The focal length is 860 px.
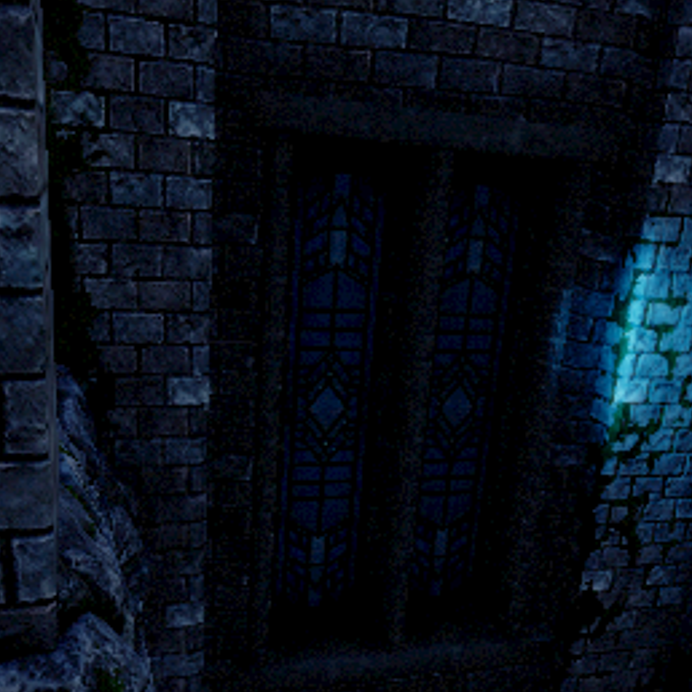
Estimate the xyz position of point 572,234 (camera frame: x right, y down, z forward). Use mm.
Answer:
(1515, -699, 5791)

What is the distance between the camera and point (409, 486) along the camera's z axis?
5837 mm

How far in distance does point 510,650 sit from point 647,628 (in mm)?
1146

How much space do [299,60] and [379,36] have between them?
505 mm

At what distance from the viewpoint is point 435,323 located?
224 inches

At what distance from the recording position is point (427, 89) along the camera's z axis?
17.8 feet

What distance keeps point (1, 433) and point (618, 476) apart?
507cm

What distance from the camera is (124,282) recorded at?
4.88 meters

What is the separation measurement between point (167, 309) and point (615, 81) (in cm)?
323

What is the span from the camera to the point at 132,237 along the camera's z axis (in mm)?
4853

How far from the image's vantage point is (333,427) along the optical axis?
6.11 metres

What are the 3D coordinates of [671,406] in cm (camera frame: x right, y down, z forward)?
(237, 46, 611)

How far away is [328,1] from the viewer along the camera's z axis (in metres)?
5.18

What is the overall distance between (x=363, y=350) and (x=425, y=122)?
5.16ft

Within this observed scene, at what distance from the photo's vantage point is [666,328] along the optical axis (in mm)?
5957

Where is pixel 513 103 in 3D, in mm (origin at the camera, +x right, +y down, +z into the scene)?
(1066, -1476, 5610)

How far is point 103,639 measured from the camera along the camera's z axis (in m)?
2.27
